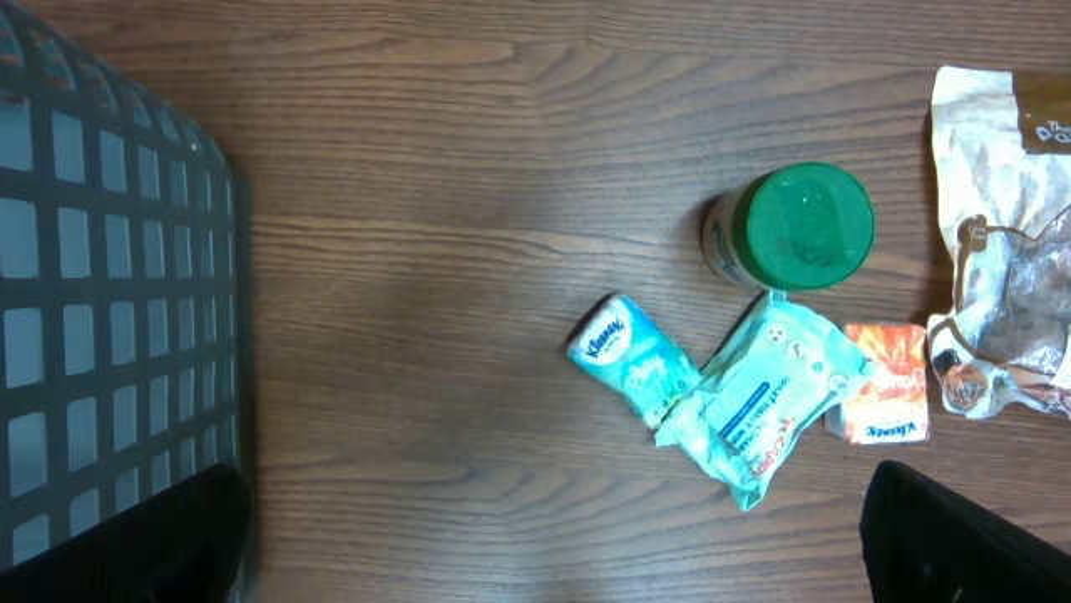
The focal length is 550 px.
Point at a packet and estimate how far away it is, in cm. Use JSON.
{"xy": [1001, 109], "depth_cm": 33.1}
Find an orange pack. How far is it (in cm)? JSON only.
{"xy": [882, 417], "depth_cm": 33.1}
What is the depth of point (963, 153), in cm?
33.4
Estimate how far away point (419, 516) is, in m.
0.374
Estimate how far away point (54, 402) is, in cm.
19.3
